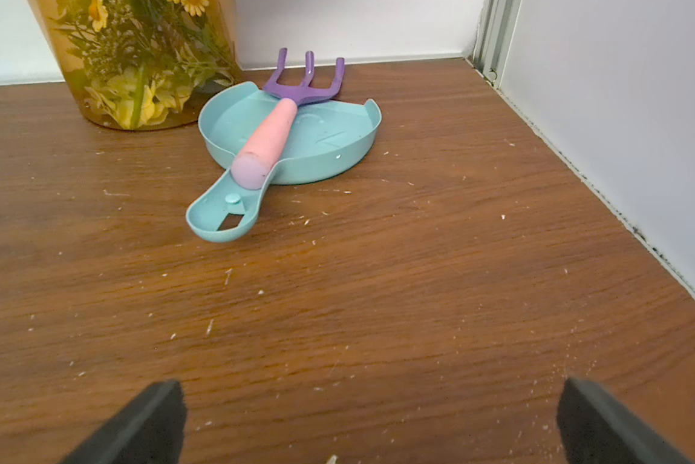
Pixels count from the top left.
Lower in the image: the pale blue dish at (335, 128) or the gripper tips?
the gripper tips
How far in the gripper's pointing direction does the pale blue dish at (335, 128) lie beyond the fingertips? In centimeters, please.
29.6
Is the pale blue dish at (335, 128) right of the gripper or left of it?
left
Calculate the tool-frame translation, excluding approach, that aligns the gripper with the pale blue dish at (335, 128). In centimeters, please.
2.2 left / 4.6 down
